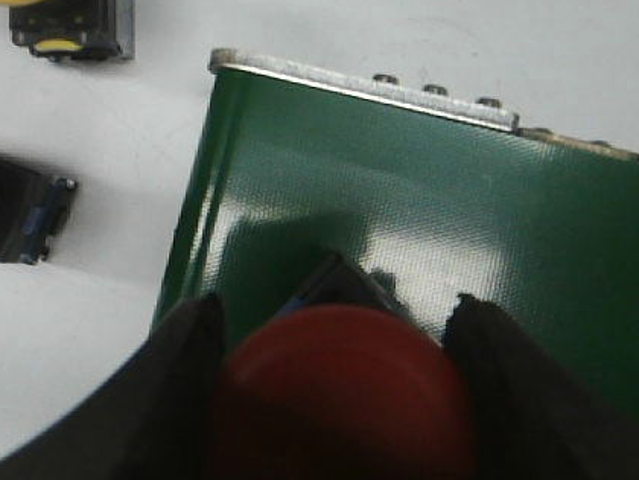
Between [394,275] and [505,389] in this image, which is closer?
[505,389]

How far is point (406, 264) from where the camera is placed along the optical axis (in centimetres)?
18.7

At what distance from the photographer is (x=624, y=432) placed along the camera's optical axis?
85 mm

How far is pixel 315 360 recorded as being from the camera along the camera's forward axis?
0.107 m

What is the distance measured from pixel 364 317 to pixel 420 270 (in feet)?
0.258

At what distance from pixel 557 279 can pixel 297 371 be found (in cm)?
10.2

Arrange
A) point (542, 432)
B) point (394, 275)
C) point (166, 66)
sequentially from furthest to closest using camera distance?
point (166, 66) > point (394, 275) > point (542, 432)

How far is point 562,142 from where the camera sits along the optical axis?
18.9cm

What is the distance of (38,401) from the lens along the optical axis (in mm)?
253

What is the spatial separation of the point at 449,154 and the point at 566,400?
10.4 centimetres

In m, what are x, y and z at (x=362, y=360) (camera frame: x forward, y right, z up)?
(0.107, 0.006, -0.017)

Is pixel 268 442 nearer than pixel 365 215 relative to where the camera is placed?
Yes

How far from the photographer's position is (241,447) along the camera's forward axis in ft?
0.353

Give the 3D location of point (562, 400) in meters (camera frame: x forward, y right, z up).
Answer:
(0.092, 0.030, -0.019)

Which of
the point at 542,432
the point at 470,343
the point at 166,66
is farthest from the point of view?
the point at 166,66

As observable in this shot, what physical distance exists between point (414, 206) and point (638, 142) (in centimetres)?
11.7

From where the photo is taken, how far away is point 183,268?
18.8 cm

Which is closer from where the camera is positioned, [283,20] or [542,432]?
[542,432]

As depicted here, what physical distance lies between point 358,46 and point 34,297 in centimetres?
13.9

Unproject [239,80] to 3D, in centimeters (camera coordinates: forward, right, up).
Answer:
(18.7, -2.0, 4.0)

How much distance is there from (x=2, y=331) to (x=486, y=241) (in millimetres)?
163

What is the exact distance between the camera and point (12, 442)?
0.252 metres

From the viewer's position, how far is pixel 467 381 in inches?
4.67
